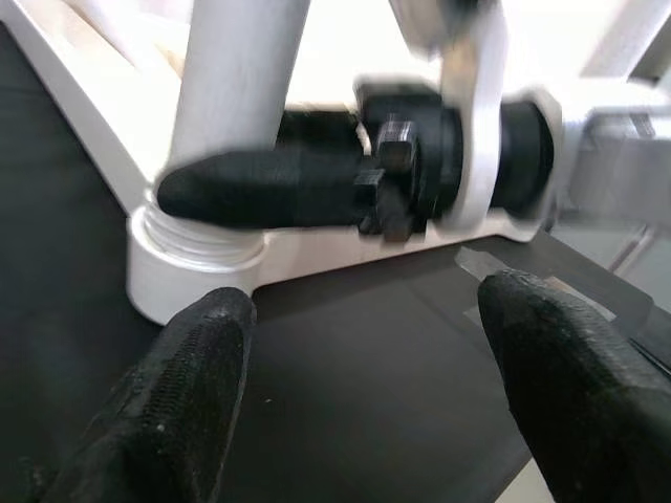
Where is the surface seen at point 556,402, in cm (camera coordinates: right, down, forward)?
(3.5, 2.4, 6.8)

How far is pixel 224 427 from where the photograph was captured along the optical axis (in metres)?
0.079

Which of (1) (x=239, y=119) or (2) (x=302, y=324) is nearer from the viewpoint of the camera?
(1) (x=239, y=119)

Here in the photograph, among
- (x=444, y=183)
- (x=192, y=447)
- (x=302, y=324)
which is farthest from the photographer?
(x=302, y=324)

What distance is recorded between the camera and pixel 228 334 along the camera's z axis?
82 millimetres

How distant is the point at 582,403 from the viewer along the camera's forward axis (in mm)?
63

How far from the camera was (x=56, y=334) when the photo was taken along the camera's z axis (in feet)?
0.610

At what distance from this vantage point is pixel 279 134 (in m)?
0.165

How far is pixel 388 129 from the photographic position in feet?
0.450

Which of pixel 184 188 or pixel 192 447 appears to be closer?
pixel 192 447

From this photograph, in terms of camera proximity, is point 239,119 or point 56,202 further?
point 56,202

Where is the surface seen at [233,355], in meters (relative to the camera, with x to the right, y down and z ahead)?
(-0.020, 0.020, 0.083)

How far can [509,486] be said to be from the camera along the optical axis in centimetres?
20.7

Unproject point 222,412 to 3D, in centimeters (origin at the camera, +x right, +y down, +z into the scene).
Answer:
(-2.1, 2.9, 7.7)

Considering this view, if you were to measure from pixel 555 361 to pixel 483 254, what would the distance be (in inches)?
14.03

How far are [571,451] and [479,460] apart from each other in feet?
0.566

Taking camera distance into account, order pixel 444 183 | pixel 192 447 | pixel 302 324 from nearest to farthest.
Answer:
pixel 192 447 < pixel 444 183 < pixel 302 324

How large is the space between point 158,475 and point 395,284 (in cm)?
26.5

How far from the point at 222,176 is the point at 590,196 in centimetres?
12.3

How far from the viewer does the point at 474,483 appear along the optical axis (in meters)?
0.204

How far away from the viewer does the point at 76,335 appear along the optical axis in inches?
7.41

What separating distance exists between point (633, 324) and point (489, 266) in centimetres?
15.2

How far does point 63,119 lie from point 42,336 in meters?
0.207
